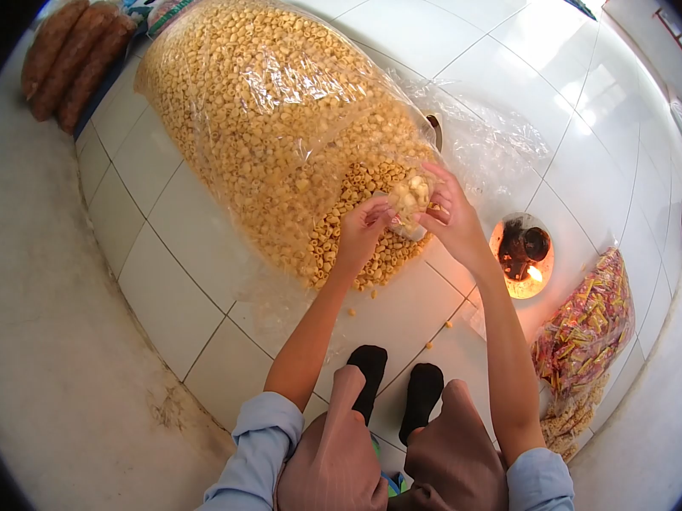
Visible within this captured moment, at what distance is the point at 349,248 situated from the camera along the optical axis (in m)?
0.349

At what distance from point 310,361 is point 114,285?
0.762m

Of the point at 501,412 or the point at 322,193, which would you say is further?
the point at 322,193

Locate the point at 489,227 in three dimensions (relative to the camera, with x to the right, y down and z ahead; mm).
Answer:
(332, -65, 518)

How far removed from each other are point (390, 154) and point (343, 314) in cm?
33.7

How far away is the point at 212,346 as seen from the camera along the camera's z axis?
0.582 m

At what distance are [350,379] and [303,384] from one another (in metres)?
0.061

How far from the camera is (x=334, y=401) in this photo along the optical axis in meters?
0.270

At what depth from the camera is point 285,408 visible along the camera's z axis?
0.859 ft

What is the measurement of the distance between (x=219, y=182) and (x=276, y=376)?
1.168 ft

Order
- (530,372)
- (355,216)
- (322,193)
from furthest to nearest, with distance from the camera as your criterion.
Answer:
(322,193)
(355,216)
(530,372)

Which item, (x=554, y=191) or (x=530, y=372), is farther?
(x=554, y=191)

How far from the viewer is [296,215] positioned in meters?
0.478

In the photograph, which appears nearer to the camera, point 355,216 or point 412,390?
point 355,216

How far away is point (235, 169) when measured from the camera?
426 millimetres

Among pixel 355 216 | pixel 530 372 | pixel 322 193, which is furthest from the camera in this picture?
pixel 322 193

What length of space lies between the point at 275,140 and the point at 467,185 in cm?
37.6

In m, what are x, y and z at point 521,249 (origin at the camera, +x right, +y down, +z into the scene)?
(0.375, -0.015, 0.452)

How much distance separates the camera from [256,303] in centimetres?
45.8

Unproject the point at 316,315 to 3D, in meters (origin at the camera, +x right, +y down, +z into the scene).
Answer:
(-0.031, 0.077, 0.327)

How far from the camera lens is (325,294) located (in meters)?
0.339

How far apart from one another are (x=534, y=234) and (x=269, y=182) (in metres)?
0.549

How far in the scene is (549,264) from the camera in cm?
48.5
